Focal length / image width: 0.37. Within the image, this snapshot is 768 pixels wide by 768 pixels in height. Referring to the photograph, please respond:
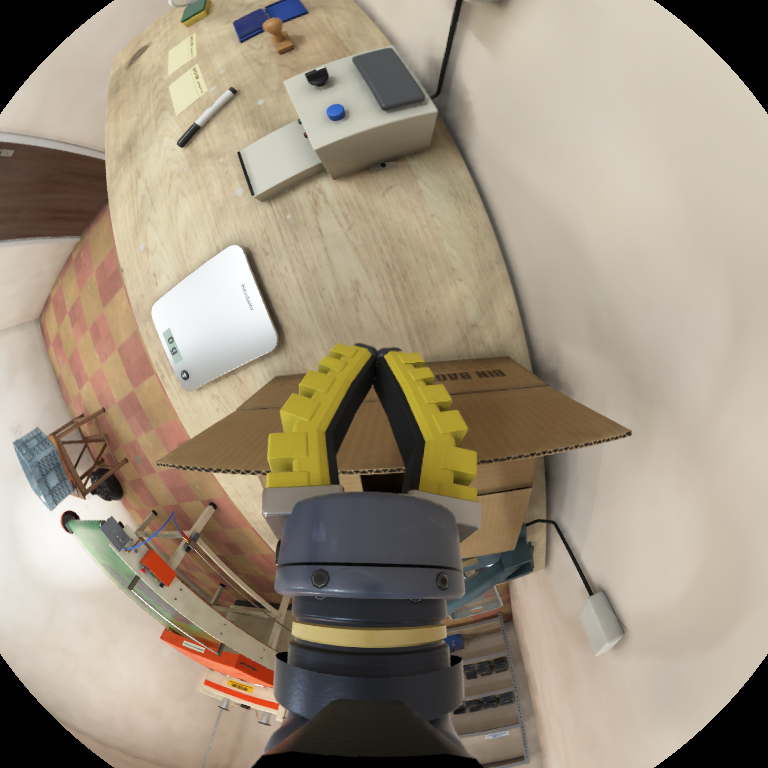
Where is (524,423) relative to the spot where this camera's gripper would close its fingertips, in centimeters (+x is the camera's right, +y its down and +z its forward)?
(10.3, 2.7, 5.8)

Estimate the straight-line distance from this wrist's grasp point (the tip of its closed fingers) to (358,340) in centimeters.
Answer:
27.1

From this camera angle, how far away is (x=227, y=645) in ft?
3.605

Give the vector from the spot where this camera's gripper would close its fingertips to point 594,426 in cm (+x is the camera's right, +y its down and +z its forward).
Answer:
(14.8, 2.9, 3.2)

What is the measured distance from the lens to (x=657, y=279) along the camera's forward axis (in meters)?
0.106

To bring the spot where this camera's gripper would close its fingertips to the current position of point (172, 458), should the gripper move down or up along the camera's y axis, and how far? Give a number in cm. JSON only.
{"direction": "down", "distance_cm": 5.6}

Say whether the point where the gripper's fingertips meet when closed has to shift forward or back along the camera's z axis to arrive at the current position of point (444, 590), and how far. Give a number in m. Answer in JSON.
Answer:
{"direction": "back", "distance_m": 0.075}

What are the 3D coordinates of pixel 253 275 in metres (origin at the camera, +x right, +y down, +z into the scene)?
(-0.180, -0.150, 0.343)

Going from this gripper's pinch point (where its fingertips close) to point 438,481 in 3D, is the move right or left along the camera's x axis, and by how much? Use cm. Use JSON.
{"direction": "right", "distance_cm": 2.0}

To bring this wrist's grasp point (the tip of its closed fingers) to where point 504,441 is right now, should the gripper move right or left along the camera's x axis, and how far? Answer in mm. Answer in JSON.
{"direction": "right", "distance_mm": 77}

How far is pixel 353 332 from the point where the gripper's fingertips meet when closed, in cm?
27.1

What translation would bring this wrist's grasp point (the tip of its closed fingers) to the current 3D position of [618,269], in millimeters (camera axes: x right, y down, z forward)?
(170, -81, 18)

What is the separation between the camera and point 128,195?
11.72 inches

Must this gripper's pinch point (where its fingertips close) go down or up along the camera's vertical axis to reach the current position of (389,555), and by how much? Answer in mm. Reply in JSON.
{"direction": "down", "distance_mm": 34}

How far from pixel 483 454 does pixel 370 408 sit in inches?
4.95

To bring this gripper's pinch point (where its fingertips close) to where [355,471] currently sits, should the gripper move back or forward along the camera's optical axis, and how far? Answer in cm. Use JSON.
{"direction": "forward", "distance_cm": 2.6}

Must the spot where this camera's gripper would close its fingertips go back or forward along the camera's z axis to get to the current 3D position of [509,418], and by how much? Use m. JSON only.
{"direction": "forward", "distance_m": 0.071}

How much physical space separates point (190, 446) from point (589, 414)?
1.036ft

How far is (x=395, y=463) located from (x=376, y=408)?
103 millimetres

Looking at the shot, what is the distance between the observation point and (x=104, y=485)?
5.257 ft
